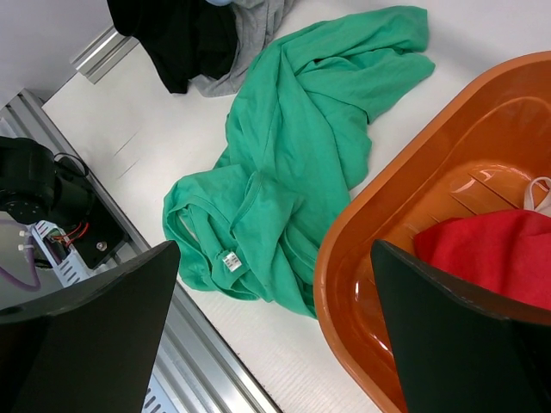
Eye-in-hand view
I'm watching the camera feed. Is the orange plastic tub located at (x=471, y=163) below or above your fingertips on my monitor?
above
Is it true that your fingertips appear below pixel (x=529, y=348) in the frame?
no
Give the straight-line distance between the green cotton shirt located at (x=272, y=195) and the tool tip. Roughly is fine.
22 cm
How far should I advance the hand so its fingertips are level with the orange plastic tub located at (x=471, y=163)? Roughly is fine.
19 cm
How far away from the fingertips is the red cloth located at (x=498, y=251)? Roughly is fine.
20 cm
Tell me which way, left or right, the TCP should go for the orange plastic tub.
right
